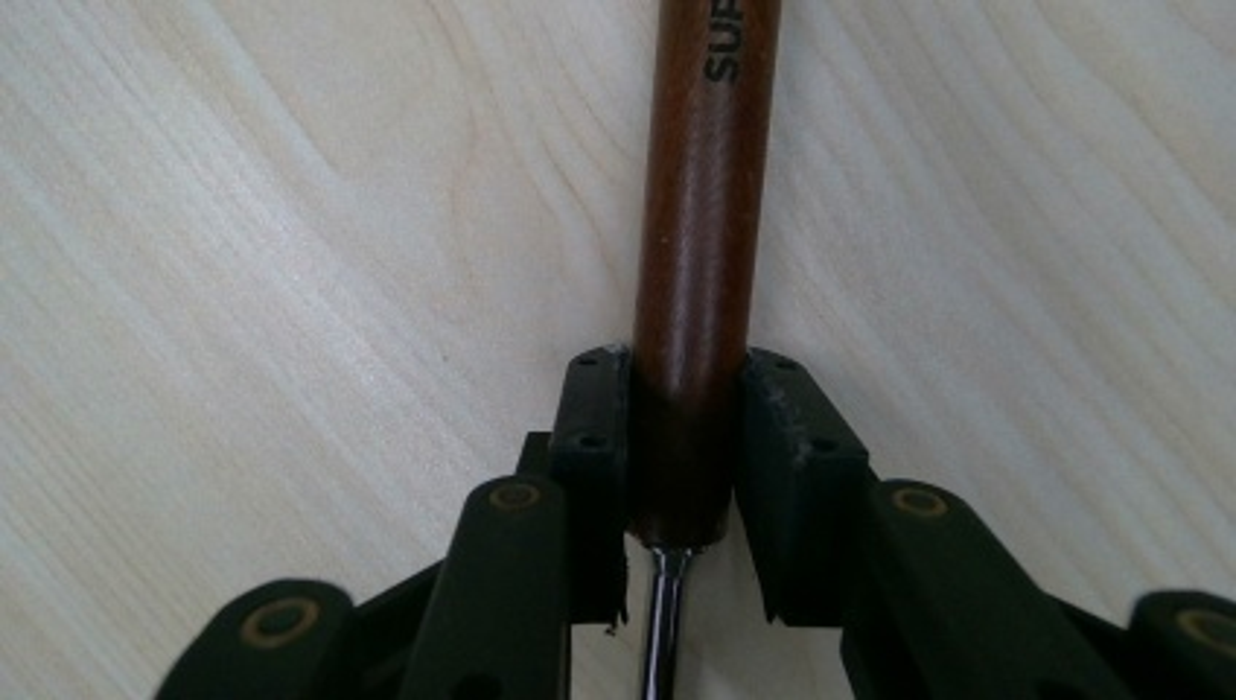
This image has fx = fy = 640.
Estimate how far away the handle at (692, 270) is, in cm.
8.1
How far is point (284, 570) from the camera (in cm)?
11.7
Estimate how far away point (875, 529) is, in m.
0.063
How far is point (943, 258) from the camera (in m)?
0.110
